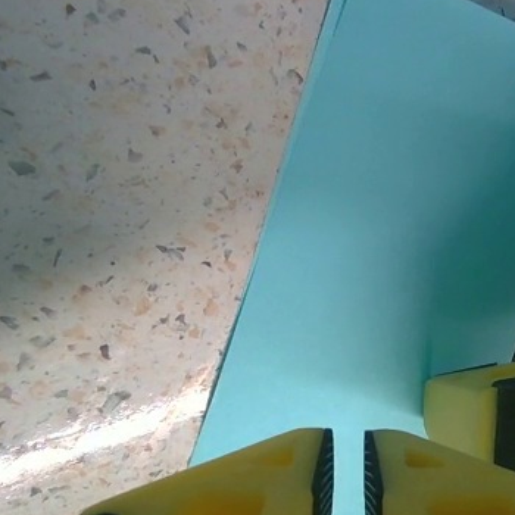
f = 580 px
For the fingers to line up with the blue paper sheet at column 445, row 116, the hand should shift 2.5 cm to the right.
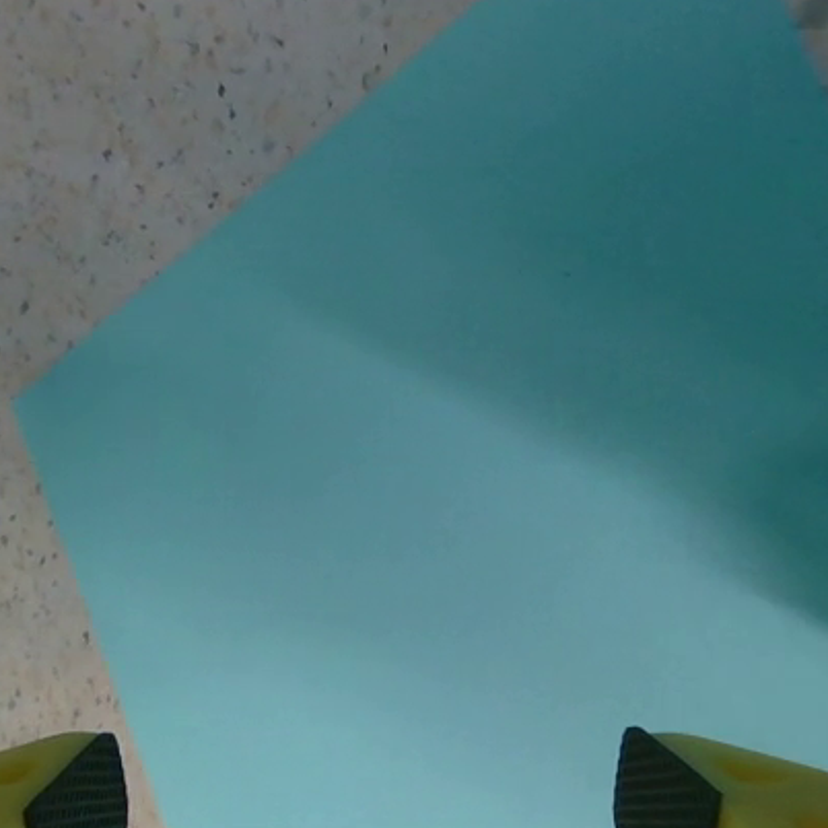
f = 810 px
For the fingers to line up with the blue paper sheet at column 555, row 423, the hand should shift 2.9 cm to the right.
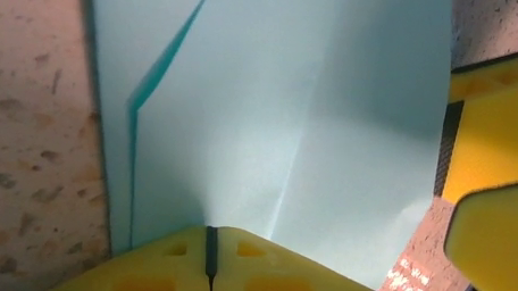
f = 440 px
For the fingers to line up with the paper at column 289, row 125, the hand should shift 1.7 cm to the right.
